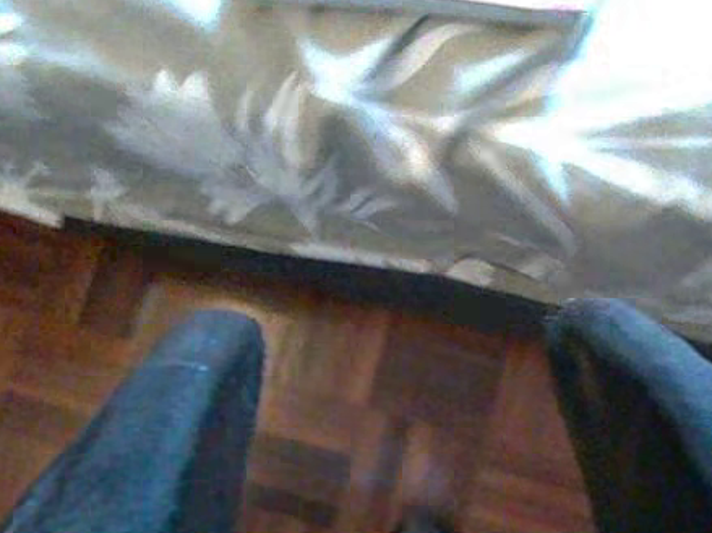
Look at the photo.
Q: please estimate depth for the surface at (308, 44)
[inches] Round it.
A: 11 in
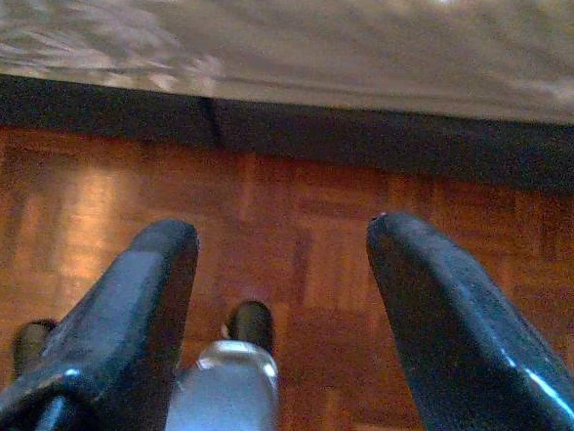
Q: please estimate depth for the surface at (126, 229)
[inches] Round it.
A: 25 in
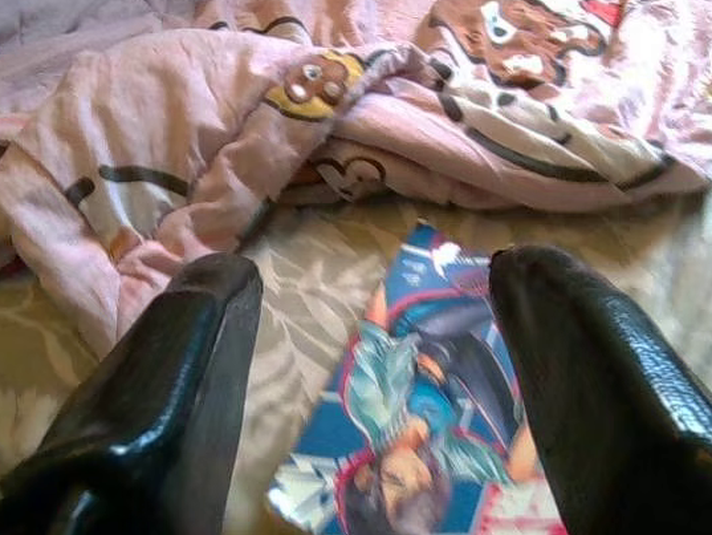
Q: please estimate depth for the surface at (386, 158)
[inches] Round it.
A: 13 in
